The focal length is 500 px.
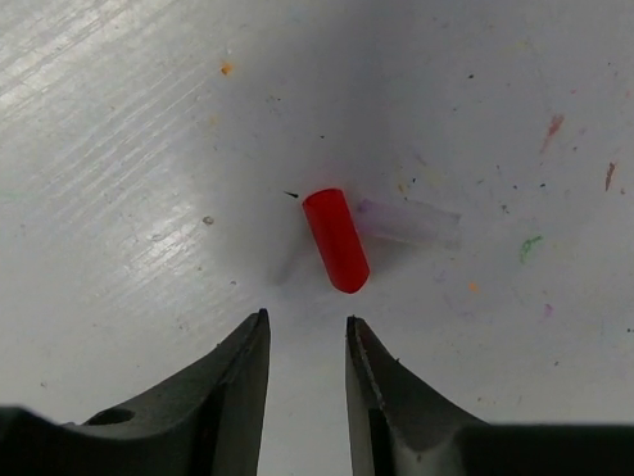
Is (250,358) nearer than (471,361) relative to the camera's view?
Yes

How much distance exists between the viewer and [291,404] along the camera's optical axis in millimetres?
189

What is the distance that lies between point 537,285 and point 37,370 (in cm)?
17.4

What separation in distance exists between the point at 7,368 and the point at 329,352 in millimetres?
110

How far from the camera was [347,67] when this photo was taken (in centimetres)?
13.2

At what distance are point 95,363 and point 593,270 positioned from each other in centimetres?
17.4

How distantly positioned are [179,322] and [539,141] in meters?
0.125

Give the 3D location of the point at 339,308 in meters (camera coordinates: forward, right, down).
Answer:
(0.169, 0.008, 0.024)

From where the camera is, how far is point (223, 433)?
0.080 metres

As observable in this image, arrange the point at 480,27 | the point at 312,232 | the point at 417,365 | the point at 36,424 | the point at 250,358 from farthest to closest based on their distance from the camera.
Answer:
the point at 417,365
the point at 312,232
the point at 480,27
the point at 250,358
the point at 36,424

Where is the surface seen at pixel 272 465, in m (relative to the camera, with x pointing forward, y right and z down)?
(0.205, -0.019, 0.095)

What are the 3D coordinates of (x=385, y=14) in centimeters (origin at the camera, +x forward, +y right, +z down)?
(12.6, 1.7, -5.5)

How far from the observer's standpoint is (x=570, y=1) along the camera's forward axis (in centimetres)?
12.8

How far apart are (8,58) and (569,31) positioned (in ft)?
0.462

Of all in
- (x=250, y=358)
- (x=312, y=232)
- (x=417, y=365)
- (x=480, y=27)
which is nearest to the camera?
(x=250, y=358)

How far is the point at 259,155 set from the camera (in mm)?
141

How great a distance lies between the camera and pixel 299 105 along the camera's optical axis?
0.444 feet

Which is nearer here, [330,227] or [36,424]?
[36,424]

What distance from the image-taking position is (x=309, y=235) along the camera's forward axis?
15.4 centimetres

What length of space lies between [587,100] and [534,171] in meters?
0.023

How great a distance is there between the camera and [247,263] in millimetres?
157

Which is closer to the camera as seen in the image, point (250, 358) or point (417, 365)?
point (250, 358)

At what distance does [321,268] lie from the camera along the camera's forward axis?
16.0cm
